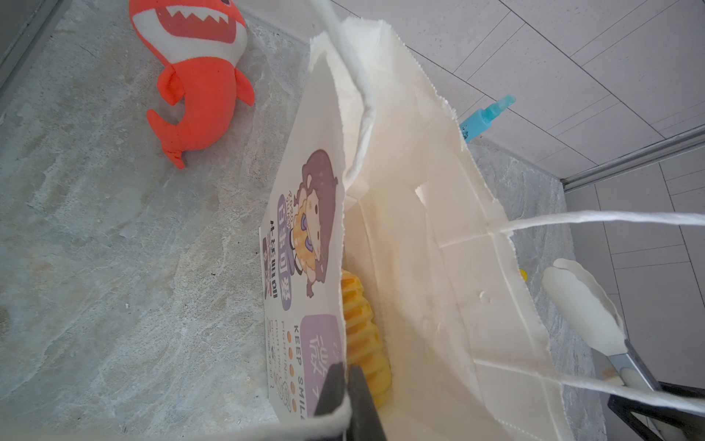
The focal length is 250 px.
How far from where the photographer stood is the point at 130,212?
0.288 meters

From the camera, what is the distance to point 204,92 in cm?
29.9

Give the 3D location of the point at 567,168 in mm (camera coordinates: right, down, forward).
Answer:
(664, -174, 722)

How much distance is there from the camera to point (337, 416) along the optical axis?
0.215 ft

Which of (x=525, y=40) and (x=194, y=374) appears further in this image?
(x=525, y=40)

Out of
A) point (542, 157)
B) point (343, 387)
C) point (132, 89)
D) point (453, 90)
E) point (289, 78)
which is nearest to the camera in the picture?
point (343, 387)

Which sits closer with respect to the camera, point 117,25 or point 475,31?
point 117,25

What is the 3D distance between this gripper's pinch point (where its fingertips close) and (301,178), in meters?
0.094

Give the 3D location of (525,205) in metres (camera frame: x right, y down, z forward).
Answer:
(0.484, -0.064, 0.648)

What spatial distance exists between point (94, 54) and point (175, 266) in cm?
27.3

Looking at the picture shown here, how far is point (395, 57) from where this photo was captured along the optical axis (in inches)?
5.71

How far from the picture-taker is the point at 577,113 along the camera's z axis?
0.571 meters

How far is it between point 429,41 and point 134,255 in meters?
0.600

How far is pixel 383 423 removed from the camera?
0.215 meters

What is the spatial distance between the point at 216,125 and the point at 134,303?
21.8cm

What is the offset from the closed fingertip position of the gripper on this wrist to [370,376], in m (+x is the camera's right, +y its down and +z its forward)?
(0.027, 0.070, 0.126)

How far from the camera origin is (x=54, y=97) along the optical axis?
0.930 ft

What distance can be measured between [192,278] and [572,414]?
79.3 cm

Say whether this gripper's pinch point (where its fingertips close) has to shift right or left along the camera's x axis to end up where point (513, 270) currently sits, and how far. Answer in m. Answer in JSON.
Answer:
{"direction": "right", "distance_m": 0.115}

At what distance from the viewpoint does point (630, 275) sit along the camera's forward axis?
64.8 cm

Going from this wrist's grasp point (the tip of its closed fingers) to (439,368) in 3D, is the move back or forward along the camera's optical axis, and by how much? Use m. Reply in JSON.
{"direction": "forward", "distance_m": 0.114}

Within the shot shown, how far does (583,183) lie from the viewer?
29.47 inches

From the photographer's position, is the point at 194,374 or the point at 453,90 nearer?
the point at 194,374

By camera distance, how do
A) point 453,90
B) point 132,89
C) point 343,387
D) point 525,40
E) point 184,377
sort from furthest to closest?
1. point 453,90
2. point 525,40
3. point 132,89
4. point 184,377
5. point 343,387

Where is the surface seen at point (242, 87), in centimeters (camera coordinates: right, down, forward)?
(-14.5, -19.7, 35.9)

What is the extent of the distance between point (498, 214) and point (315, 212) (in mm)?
124

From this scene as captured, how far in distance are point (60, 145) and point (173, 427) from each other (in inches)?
12.46
